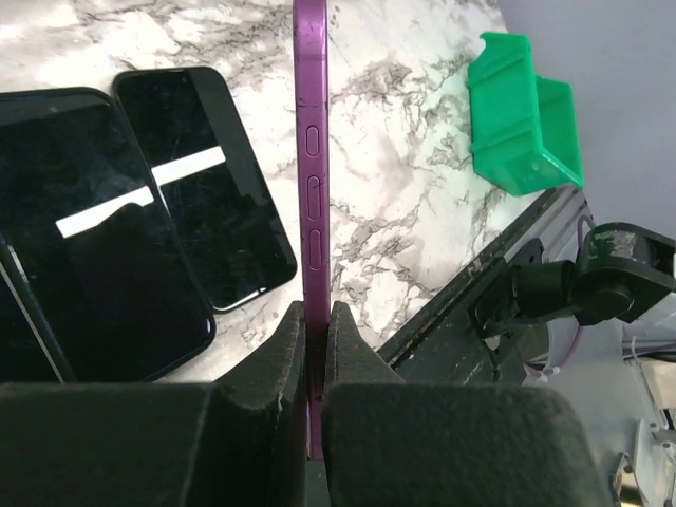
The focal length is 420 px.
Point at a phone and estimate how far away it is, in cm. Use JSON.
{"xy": [180, 110], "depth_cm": 24.4}
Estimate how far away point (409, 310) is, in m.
0.363
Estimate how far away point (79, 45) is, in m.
0.223
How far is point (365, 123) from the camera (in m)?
0.367
